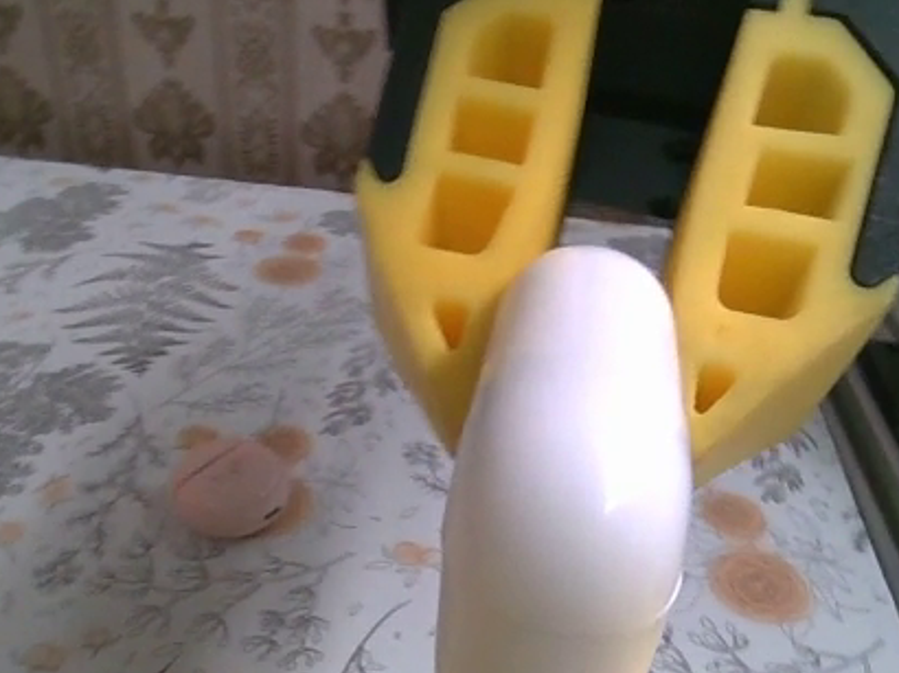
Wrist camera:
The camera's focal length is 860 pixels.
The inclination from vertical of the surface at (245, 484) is 75°.
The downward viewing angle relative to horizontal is 31°.
